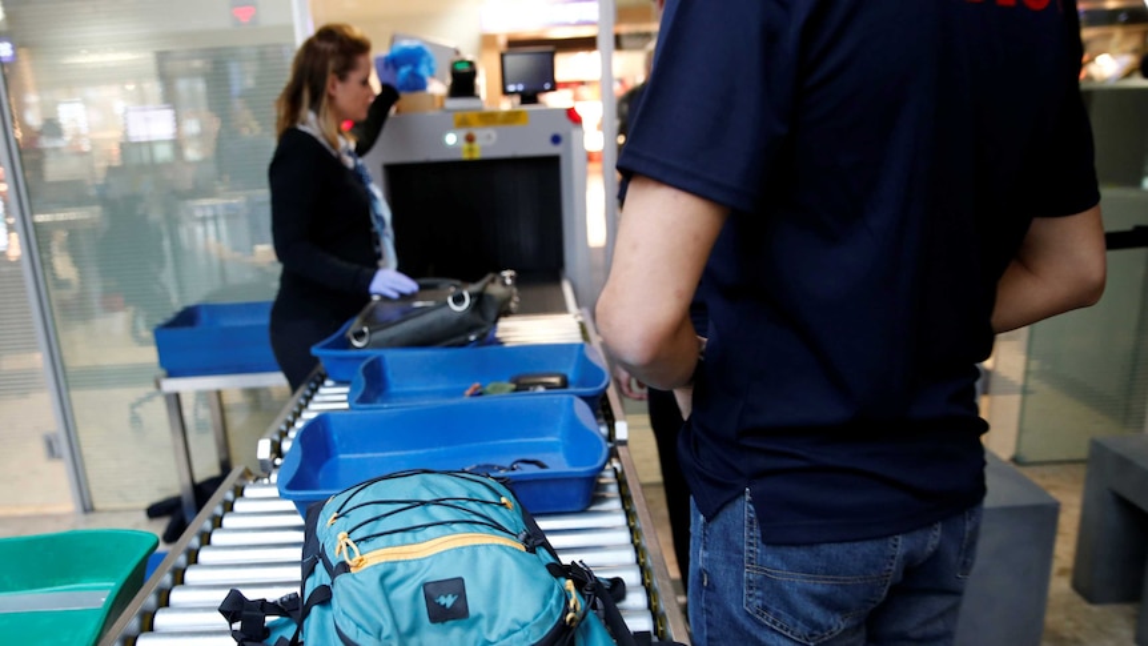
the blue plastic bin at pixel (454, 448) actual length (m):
0.6
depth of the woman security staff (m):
3.0
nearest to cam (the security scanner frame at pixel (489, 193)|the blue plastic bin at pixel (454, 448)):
blue plastic bin
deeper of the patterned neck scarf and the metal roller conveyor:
patterned neck scarf
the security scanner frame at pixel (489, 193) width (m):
0.7
